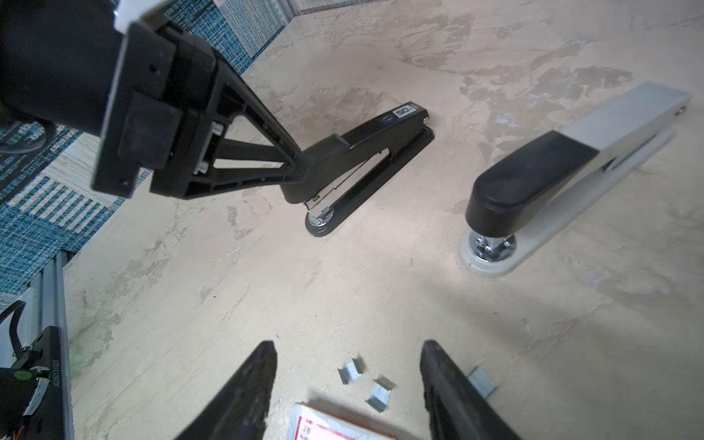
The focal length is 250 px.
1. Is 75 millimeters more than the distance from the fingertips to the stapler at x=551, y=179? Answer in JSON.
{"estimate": false}
